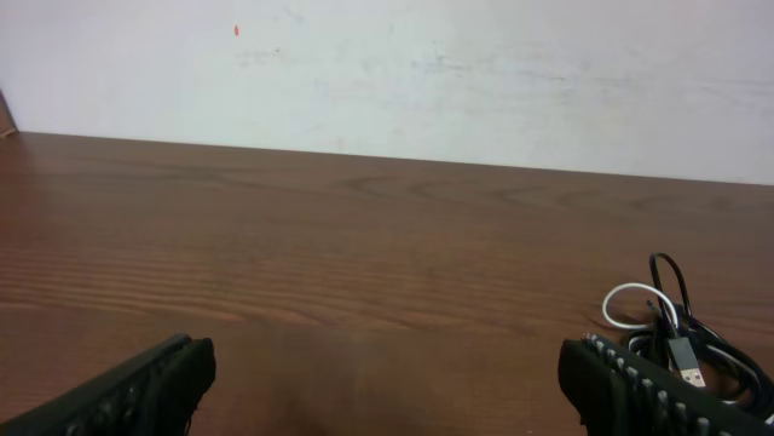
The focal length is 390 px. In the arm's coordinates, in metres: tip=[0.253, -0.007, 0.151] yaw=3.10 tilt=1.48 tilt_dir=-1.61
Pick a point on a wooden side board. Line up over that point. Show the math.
Wooden side board: at (388, 282)
Going straight down, the gripper lands: below the picture
Gap right in the picture ≈ 0.013 m
Gap up in the picture ≈ 0.220 m
Picture right, in the arm's axes = (cos(yaw), sin(yaw)) = (cos(3.10), sin(3.10)) = (-0.999, 0.042)
Picture up, in the arm's axes = (-sin(yaw), cos(yaw)) = (-0.042, -0.999)
Move = gap right × picture right + gap up × picture up = 0.013 × (-0.999, 0.042) + 0.220 × (-0.042, -0.999) = (-0.022, -0.219) m
Goal = tip + move = (0.253, -0.007) + (-0.022, -0.219) = (0.231, -0.226) m
Distance to move = √((-0.022)² + (-0.219)²) = 0.220 m
Lined up already (within 0.02 m)? 0.220 ≥ 0.02, so no
